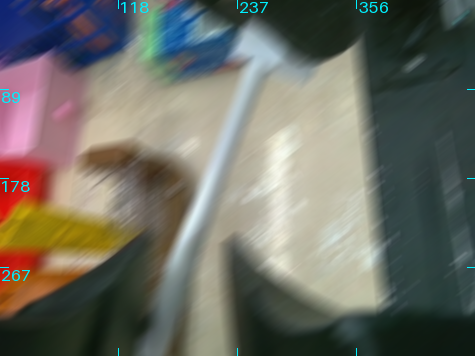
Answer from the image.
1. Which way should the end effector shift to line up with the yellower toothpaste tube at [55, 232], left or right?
left
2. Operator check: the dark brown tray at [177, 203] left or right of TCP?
left
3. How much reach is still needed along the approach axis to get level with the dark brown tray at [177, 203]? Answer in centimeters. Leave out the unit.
15.8
